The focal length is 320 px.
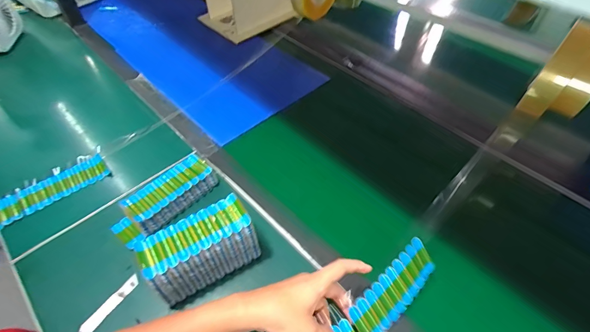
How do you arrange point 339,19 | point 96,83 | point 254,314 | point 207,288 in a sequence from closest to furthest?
point 254,314 < point 207,288 < point 96,83 < point 339,19

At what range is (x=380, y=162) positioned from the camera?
101.6 cm

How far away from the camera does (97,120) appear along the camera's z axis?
104.5 centimetres

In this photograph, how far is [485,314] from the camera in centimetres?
69.6

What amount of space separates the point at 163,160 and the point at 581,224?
85.3cm

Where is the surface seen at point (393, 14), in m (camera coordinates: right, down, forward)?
(0.377, -0.580, 1.258)

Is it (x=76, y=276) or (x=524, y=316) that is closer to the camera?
(x=76, y=276)

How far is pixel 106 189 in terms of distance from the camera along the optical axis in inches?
23.35

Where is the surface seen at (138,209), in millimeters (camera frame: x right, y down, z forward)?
(-264, 74, 535)

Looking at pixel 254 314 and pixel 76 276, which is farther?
pixel 76 276

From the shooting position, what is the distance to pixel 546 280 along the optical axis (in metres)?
0.65

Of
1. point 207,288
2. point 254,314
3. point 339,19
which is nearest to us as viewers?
point 254,314

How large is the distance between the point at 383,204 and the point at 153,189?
750 millimetres

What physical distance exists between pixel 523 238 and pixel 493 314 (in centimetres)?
17.5

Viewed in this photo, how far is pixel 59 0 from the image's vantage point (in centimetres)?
89.6

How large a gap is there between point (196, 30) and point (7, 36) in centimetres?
49.2

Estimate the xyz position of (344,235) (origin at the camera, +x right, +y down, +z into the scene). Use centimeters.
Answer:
(16.8, 23.7, 109.9)

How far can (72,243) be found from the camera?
1.703 ft

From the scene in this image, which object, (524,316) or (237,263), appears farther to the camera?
(524,316)

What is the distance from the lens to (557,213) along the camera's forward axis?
664 mm

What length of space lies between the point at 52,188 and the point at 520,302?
37.36 inches

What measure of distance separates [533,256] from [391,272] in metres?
0.43

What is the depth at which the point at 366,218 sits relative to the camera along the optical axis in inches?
42.20
